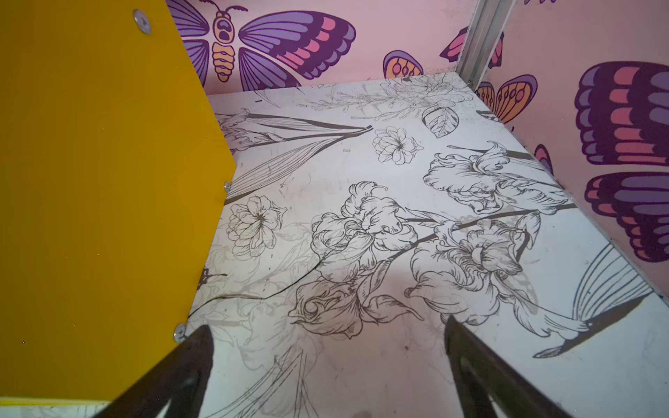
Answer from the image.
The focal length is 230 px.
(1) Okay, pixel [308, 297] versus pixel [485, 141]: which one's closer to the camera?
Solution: pixel [308, 297]
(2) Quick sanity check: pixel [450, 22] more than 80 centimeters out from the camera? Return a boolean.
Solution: false
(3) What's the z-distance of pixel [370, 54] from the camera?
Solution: about 38.6 centimeters
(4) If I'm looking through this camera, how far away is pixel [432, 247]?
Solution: about 19.8 centimeters
